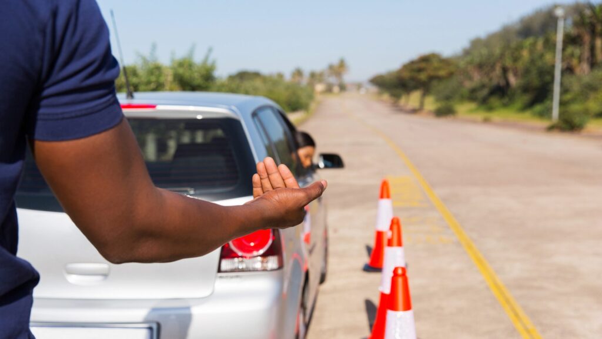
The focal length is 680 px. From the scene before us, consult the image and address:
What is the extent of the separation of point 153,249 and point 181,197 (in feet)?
0.39

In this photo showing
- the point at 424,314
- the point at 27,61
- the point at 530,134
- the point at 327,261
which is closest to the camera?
the point at 27,61

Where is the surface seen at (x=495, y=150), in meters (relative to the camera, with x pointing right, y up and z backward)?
(5.78, 0.56, -20.28)

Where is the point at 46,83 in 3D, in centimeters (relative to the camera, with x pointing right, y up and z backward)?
(-41, 14, -110)

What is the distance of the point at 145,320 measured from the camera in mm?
2986

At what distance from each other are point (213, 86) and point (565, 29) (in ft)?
142

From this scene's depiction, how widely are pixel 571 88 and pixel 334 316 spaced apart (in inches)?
1858

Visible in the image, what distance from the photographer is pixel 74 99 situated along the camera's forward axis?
110 cm

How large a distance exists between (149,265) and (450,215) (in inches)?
283

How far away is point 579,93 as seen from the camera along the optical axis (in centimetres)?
4650

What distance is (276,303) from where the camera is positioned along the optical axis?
320 cm

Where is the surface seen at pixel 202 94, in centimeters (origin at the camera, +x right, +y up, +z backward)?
(-62, 47, -429)

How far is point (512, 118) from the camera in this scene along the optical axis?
49031 mm

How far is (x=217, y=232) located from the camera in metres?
1.37

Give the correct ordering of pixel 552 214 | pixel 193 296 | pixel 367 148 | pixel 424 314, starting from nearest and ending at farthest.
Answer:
pixel 193 296 → pixel 424 314 → pixel 552 214 → pixel 367 148

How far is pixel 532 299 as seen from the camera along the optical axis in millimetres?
5770

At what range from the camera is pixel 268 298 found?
3.16m

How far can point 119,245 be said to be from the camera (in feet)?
4.06

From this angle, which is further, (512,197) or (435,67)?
(435,67)

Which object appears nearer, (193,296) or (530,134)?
(193,296)

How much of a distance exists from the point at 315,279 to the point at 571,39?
177ft

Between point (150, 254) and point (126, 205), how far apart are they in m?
0.13

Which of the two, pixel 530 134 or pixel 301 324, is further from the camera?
pixel 530 134
